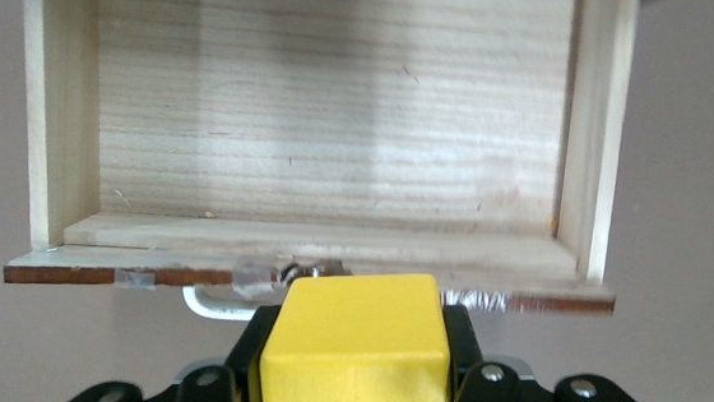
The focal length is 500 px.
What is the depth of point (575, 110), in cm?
31.4
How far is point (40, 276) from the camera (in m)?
0.263
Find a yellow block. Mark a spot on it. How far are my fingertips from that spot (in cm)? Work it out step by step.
Where the fingertips would meet: at (362, 328), depth ≈ 16.4 cm
Yellow block: at (356, 357), depth ≈ 12.7 cm
Forward = object depth - fingertip depth = 12.7 - 16.4 = -3.7 cm
Right of the fingertips ≈ 0.1 cm
Down from the fingertips ≈ -0.6 cm
Total distance = √(forward² + right² + down²) = √((-3.7)² + 0.1² + (-0.6)²) = 3.7 cm
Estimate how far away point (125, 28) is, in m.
0.307
